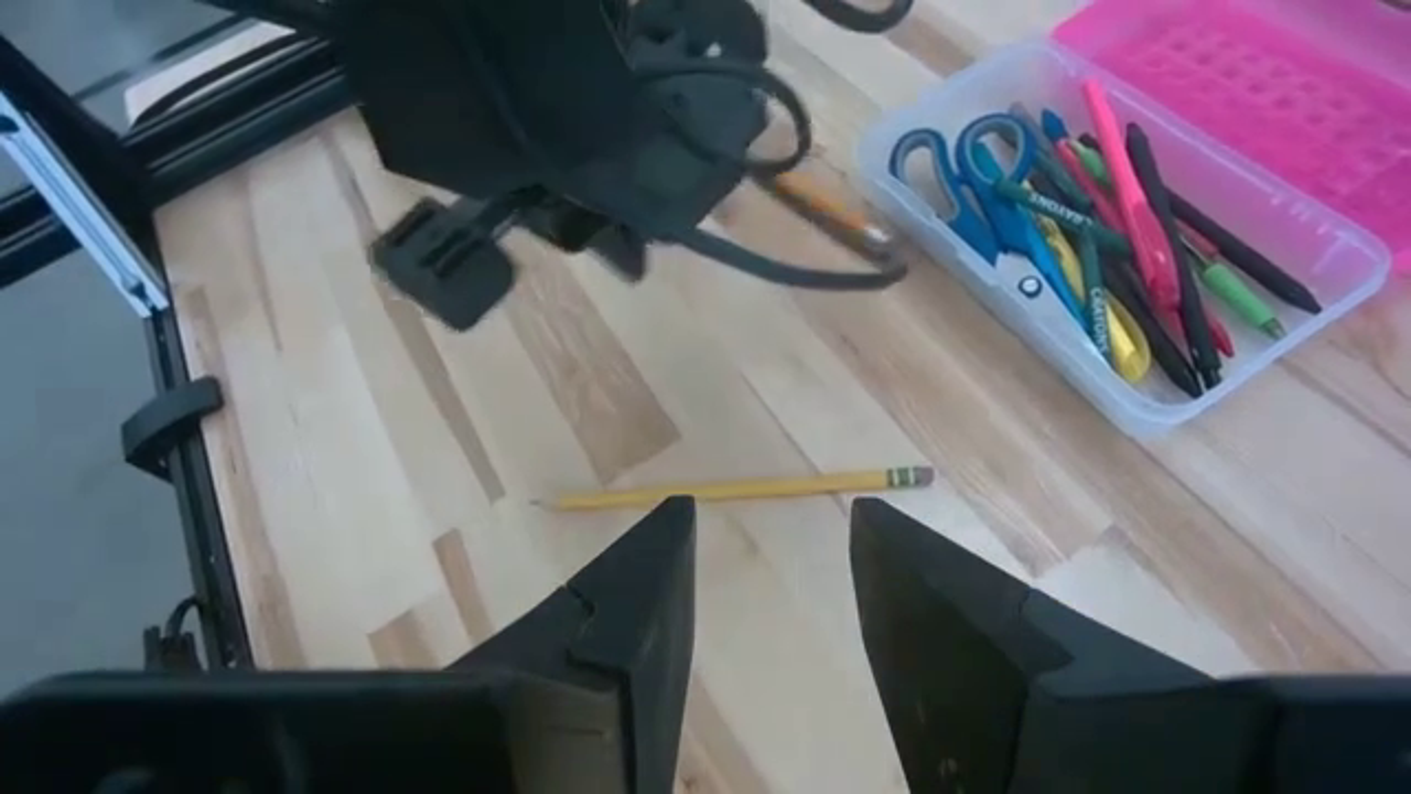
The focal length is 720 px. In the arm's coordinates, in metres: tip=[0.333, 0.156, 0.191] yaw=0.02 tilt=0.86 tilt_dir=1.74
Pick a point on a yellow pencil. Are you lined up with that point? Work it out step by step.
Yellow pencil: at (739, 486)
Spot straight below the gripper: (819, 686)
Gap right in the image ≈ -0.032 m
Gap up in the image ≈ 0.090 m
Image right, in the arm's axes = (cos(yaw), sin(yaw)) = (cos(0.02), sin(0.02)) = (1.000, 0.020)
Image up, in the arm's axes = (-sin(yaw), cos(yaw)) = (-0.020, 1.000)
Move = gap right × image right + gap up × image up = -0.032 × (1.000, 0.020) + 0.090 × (-0.020, 1.000) = (-0.034, 0.089) m
Goal = tip + move = (0.333, 0.156) + (-0.034, 0.089) = (0.299, 0.245) m
Distance to move = √((-0.034)² + 0.089²) = 0.095 m
Lined up (within 0.02 m)? 0.095 ≥ 0.02, so no
